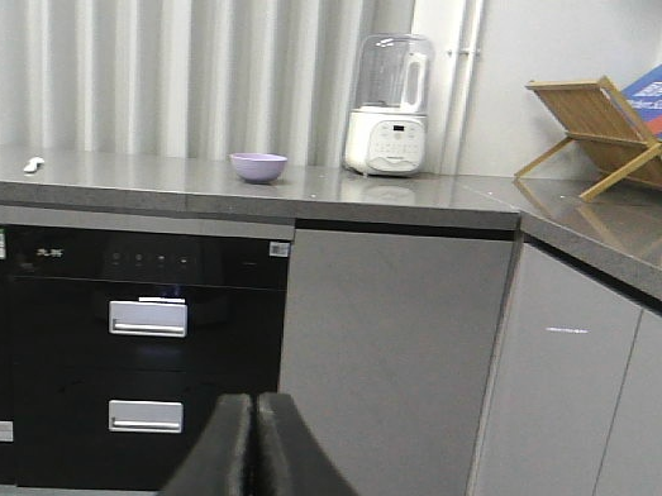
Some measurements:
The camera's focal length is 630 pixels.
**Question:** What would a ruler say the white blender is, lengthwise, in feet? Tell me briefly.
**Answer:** That's around 1.2ft.

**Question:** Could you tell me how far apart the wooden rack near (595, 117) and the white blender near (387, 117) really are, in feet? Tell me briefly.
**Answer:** Around 1.6ft, point to point.

